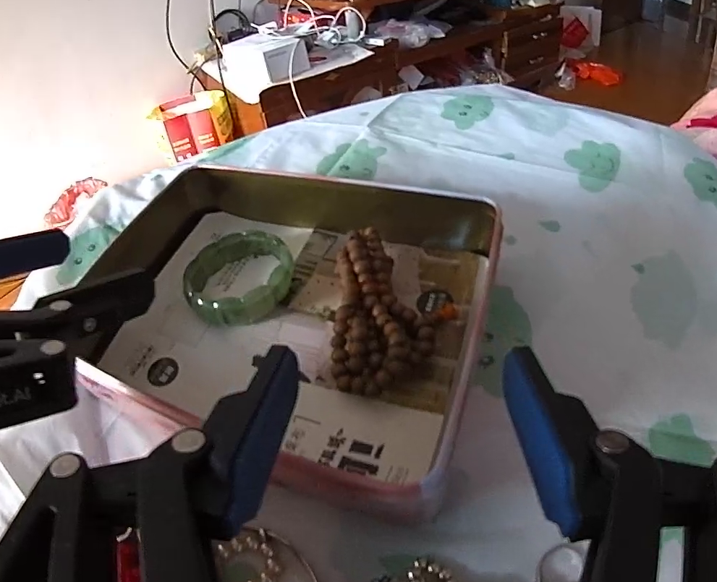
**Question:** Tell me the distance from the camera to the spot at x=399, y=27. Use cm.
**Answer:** 117.4 cm

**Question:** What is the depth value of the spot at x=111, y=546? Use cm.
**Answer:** 6.6 cm

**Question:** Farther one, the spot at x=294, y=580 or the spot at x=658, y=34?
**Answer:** the spot at x=658, y=34

